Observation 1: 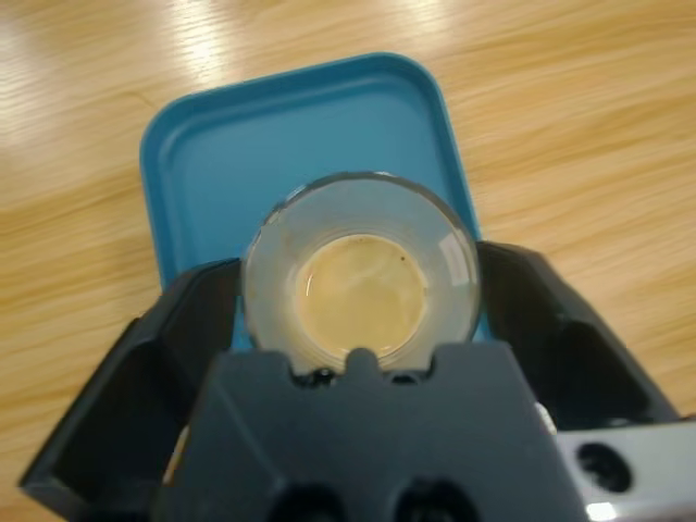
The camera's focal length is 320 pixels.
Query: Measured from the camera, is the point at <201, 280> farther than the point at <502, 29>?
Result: no
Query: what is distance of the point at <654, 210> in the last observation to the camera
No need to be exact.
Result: That's 18cm.
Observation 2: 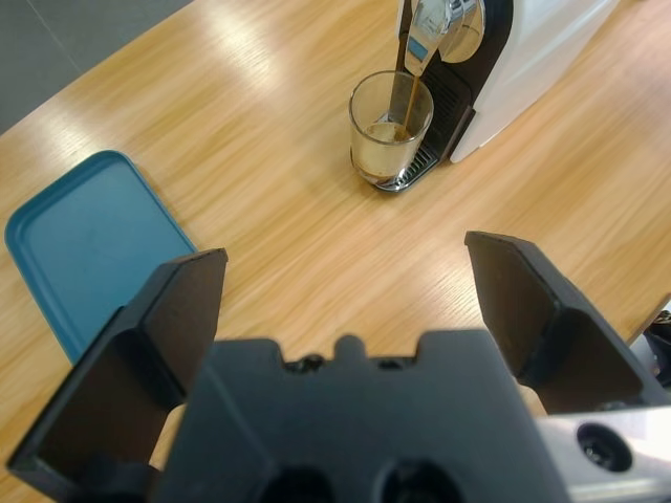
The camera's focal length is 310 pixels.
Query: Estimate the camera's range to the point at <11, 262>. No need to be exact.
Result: 36cm.
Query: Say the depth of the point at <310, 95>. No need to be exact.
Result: Somewhere near 39cm.
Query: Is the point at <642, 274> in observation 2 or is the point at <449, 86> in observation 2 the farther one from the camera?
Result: It would be the point at <642, 274> in observation 2.
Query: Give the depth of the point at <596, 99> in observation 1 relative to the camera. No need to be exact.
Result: The depth is 19cm.
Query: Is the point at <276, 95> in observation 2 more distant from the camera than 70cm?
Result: no
